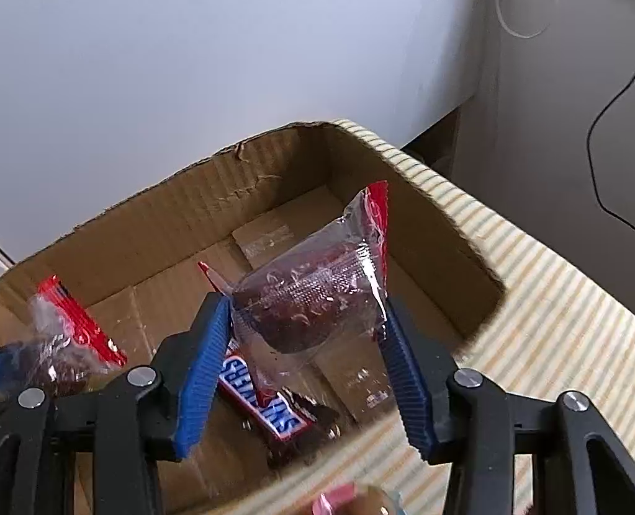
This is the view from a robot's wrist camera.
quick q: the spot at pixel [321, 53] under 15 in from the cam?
Yes
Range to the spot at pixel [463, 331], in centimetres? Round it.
Somewhere near 20 cm.
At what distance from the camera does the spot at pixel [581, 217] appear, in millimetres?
Maybe 464 mm.
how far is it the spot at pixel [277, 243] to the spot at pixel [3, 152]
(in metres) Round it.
Around 0.19 m.
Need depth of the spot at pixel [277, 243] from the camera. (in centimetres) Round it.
It's 25 cm away.
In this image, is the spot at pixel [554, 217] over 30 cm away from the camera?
Yes
